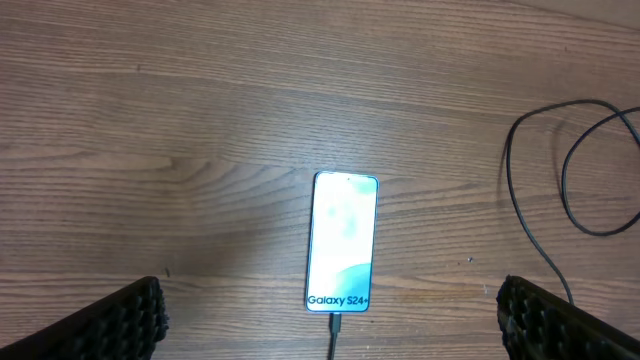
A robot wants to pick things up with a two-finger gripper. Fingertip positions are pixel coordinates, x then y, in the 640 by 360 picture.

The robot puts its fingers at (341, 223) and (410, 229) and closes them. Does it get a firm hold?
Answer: No

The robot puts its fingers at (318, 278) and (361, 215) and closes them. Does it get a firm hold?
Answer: No

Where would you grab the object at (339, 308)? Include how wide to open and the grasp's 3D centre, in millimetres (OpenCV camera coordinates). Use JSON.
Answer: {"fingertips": [[302, 250], [376, 254]], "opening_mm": 90, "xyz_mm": [23, 83, 378]}

